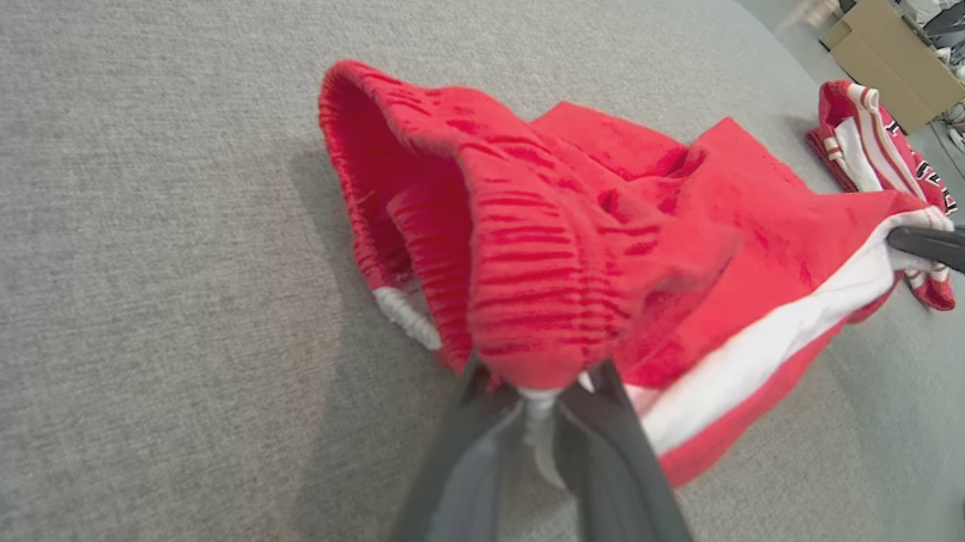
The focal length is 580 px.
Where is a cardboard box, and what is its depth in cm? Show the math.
Location: (880, 50)
Edge pixels: (846, 14), (939, 113)
Size in pixels = √((939 - 846)² + (113 - 14)²) = 136 px
Physical size ≈ 58.3 cm
Depth = focal length · physical size / size in pixels = 580 · 58.3 / 136 = 248.6 cm
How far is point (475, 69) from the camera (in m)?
0.248
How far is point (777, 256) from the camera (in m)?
0.234
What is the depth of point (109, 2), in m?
0.167
